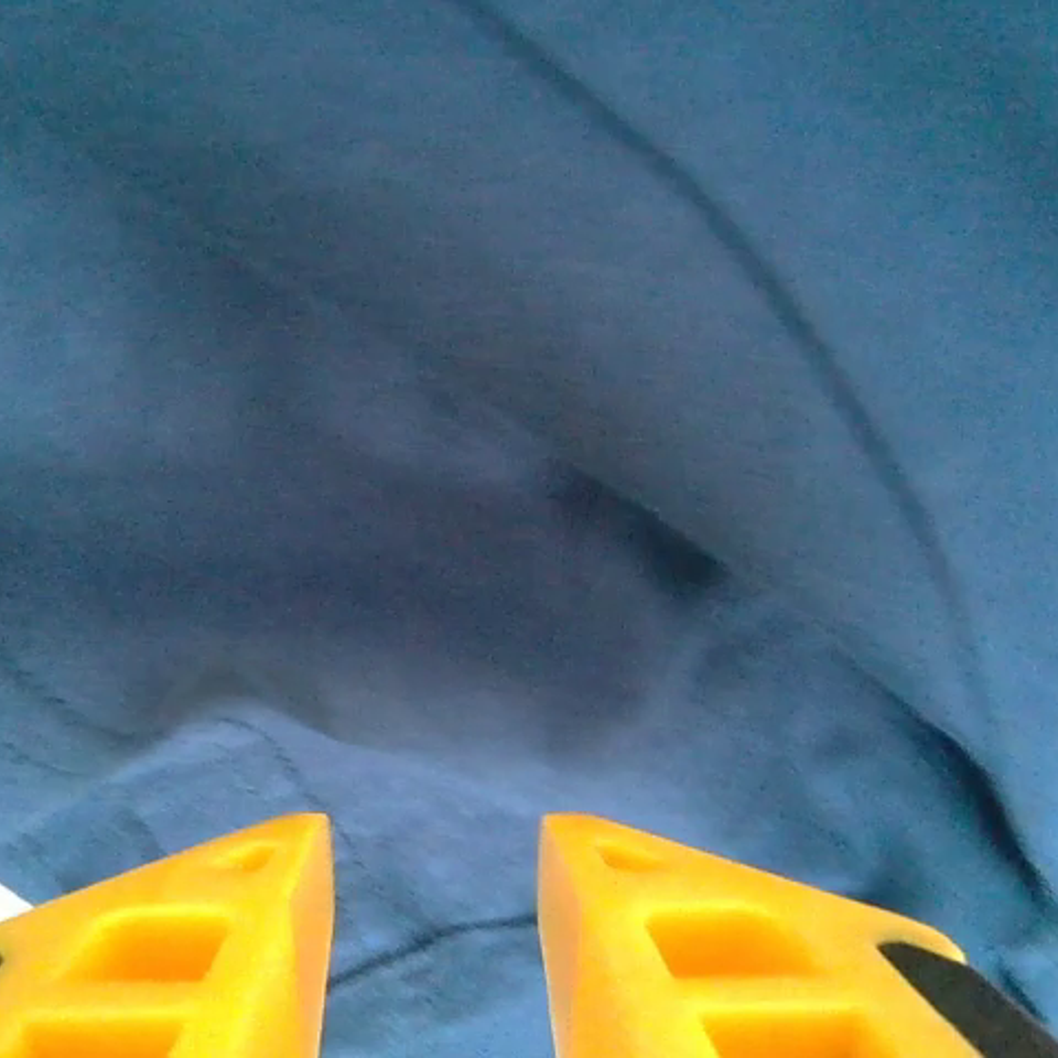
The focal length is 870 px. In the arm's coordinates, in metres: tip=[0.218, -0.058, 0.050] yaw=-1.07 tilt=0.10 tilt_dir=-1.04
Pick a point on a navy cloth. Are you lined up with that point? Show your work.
Navy cloth: at (267, 397)
Where the gripper would land: (408, 667)
Error right in the picture ≈ -0.017 m
Error up in the picture ≈ 0.040 m
Picture right, in the arm's axes = (cos(yaw), sin(yaw)) = (cos(-1.07), sin(-1.07)) = (0.480, -0.877)
Picture up, in the arm's axes = (-sin(yaw), cos(yaw)) = (0.877, 0.480)
Move = error right * picture right + error up * picture up = -0.017 * (0.480, -0.877) + 0.040 * (0.877, 0.480) = (0.027, 0.034) m
New position = tip + move = (0.218, -0.058) + (0.027, 0.034) = (0.245, -0.024) m
Length of the move = sqrt(0.027^2 + 0.034^2) = 0.043 m
Lined up (within 0.02 m)? 0.043 >= 0.02, so no
